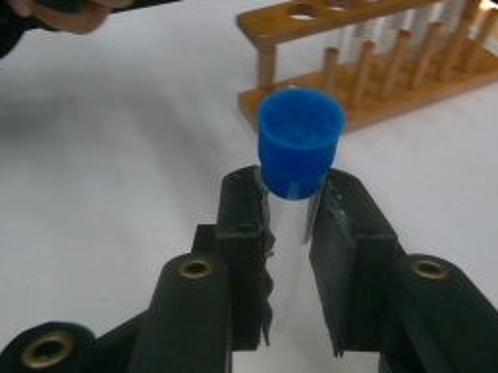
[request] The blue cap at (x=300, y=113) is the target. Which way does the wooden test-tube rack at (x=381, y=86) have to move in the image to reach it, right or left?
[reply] left
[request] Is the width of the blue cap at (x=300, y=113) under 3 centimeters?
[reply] yes
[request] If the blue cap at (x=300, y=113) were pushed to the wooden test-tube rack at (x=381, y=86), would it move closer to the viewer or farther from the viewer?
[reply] farther
